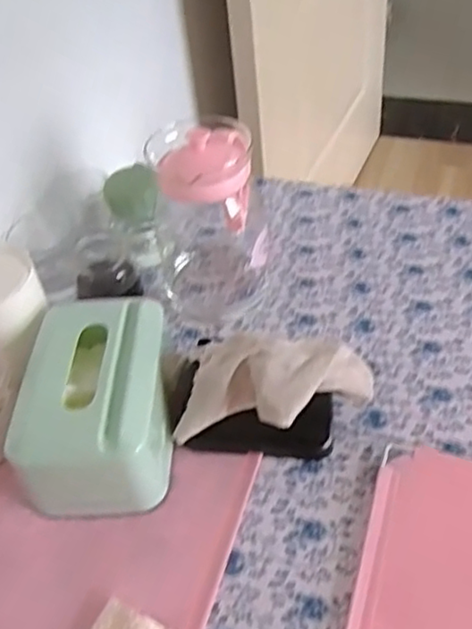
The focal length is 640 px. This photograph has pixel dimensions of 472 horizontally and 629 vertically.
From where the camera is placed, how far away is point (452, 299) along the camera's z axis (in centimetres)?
72.1

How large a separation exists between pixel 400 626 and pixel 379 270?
40.1 centimetres

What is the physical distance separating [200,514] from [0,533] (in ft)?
0.563

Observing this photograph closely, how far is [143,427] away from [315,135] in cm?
109.6

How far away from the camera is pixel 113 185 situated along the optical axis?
2.527ft

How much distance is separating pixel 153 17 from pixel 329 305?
0.507 m

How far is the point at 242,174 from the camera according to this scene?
0.625 metres

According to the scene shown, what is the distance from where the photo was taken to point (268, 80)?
1.108 m

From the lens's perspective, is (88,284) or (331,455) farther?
(88,284)

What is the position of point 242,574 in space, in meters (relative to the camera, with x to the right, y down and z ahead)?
(0.006, 0.207, 0.525)

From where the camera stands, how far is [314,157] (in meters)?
1.511

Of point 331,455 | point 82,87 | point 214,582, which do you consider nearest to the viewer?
point 214,582

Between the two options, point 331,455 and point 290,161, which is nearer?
point 331,455

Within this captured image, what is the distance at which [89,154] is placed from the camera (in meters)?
0.839

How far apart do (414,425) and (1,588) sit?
1.258 ft

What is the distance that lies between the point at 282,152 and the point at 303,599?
965 millimetres

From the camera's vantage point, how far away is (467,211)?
0.830m

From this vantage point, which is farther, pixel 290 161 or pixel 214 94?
pixel 290 161

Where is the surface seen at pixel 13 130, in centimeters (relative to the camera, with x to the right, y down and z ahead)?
(-24.8, -20.5, 70.8)

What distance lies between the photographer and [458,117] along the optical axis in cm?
206.2

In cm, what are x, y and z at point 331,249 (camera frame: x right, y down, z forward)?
(12.0, -8.2, 80.3)

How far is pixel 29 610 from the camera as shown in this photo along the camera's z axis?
1.717 feet

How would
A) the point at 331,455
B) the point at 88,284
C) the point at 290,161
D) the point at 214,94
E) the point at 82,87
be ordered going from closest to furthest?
the point at 331,455, the point at 88,284, the point at 82,87, the point at 214,94, the point at 290,161
